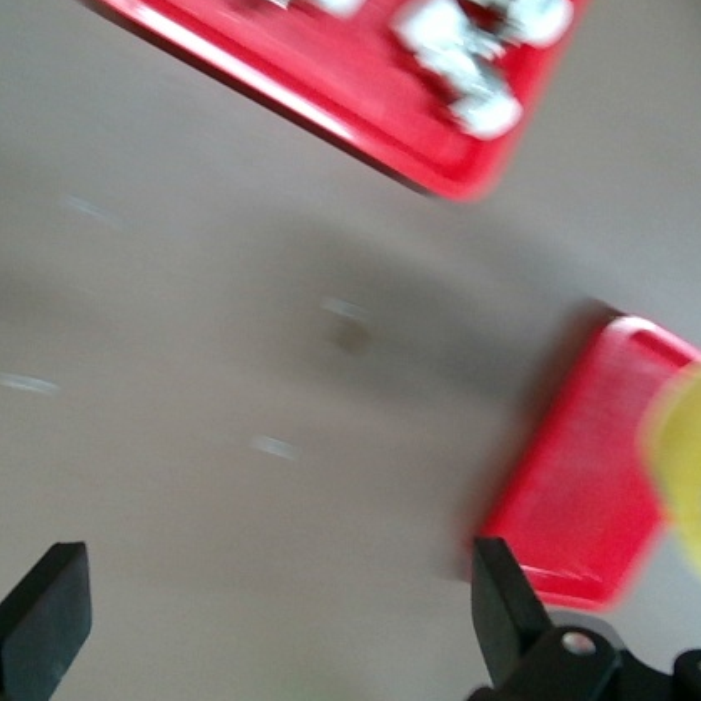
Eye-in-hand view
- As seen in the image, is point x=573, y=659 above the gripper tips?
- no
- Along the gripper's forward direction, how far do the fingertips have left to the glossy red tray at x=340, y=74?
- roughly 32.0 centimetres
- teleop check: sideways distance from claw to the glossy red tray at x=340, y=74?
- right by 2.1 centimetres
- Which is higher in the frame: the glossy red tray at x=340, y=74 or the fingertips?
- the glossy red tray at x=340, y=74
